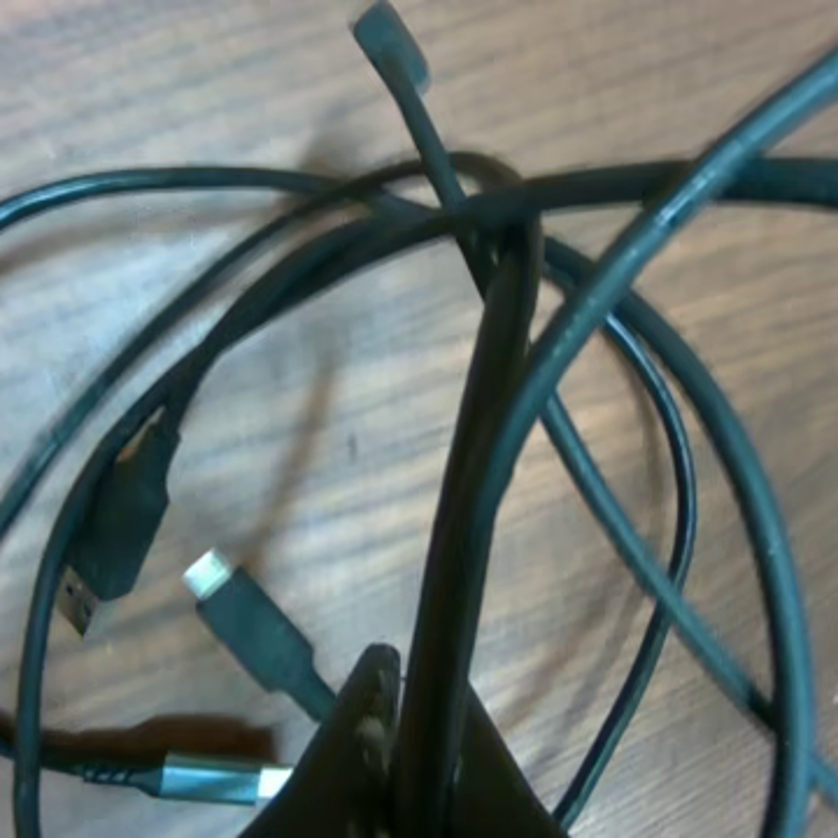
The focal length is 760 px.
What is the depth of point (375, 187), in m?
0.191
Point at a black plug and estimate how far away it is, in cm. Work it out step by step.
Position in the image: (110, 543)
Edges: (74, 625), (162, 422)
Size in the image = √((162 - 74)² + (625 - 422)²) = 221 px
Physical size ≈ 4.7 cm
Distance = focal length × physical size / size in the image = 760 × 4.7 / 221 = 16.2 cm
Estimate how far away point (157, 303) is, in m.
0.173
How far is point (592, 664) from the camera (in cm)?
19.9
